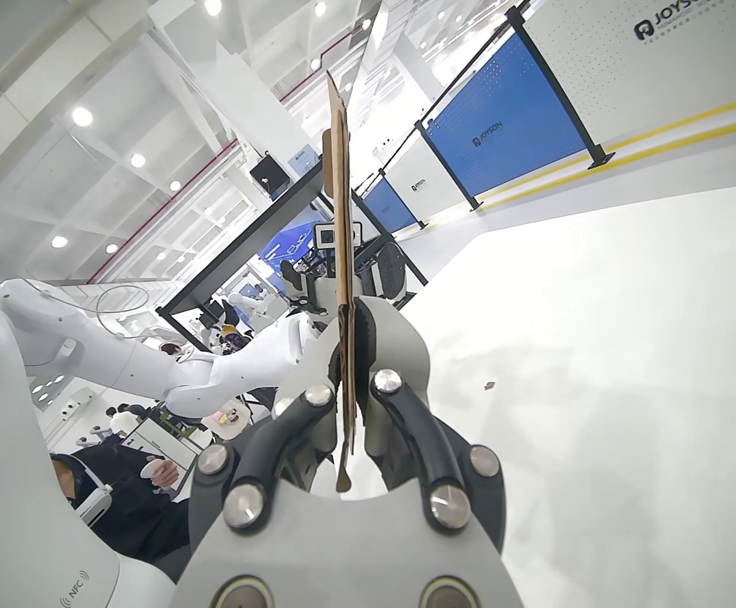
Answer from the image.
> Does the spot at pixel (476, 452) appear closer to the camera than the spot at pixel (599, 491) in this picture? Write 1 for yes and 0 for no.
1
> Looking from the camera, how much further away is the spot at pixel (224, 82) than the spot at pixel (586, 269), in m? Reply in plain English.
Taking the spot at pixel (586, 269) as the reference, the spot at pixel (224, 82) is farther away by 2.871 m.
> Has the spot at pixel (133, 585) got more than 0.12 m of space between it and the camera? Write 1 for yes and 0 for no.
1
